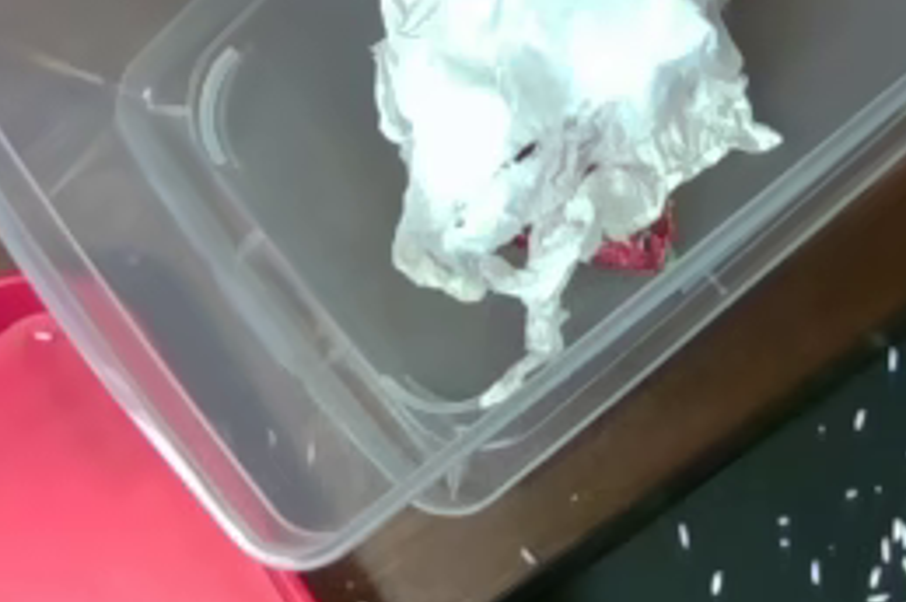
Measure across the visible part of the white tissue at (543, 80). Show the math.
Actual span ≈ 9.9 cm
Endpoints: (392, 139), (718, 12)
Apparent span = √((718 - 392)² + (139 - 12)²) = 350 px
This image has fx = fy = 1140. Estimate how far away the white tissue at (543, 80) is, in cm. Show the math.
Depth = focal length × actual span / apparent span = 1140 × 9.9 / 350 = 32.2 cm
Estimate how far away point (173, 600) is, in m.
0.38
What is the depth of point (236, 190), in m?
0.38
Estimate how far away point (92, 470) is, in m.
0.38
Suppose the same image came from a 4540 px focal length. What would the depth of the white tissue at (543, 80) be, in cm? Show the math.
Depth = focal length × actual span / apparent span = 4540 × 9.9 / 350 = 128.4 cm
